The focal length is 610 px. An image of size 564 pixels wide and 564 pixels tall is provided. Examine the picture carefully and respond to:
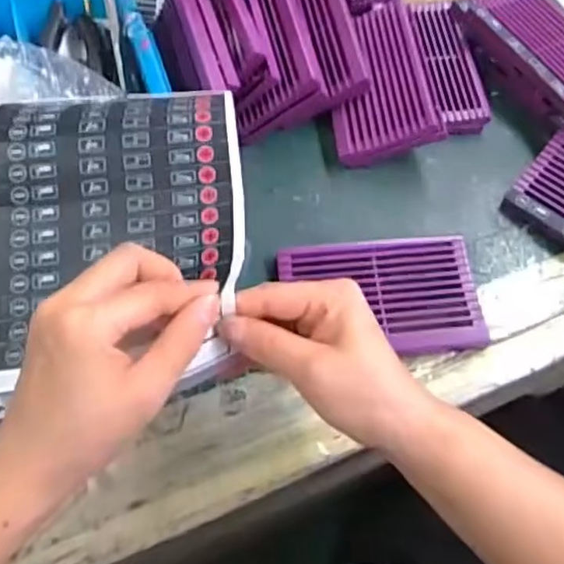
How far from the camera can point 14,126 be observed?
39.9cm

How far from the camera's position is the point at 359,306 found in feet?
1.126

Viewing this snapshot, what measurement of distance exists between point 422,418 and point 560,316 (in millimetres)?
201

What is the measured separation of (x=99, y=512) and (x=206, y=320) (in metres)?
0.167

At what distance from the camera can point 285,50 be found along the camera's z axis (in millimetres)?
487

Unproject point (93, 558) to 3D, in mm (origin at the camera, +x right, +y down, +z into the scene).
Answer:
(-110, 156, 421)

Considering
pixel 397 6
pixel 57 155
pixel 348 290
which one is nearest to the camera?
pixel 348 290

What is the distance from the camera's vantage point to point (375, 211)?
20.64 inches

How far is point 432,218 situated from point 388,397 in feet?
0.762

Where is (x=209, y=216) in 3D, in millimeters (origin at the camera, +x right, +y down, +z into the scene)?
(-45, -46, 394)

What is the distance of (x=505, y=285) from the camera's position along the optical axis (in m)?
0.483

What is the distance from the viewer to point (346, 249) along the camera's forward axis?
47.8 cm

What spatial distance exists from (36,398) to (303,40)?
34.3cm

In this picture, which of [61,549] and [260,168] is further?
[260,168]

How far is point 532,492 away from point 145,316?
0.703 feet

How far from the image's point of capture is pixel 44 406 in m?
0.302

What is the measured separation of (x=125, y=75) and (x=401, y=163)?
0.249 metres

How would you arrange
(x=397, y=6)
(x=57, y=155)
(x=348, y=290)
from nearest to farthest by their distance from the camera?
(x=348, y=290) < (x=57, y=155) < (x=397, y=6)

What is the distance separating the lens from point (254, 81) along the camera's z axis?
48.9cm

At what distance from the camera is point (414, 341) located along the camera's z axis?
460 millimetres

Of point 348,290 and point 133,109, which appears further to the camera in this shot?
point 133,109

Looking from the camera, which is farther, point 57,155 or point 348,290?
point 57,155

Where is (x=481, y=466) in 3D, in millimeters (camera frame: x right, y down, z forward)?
(102, 88, 333)
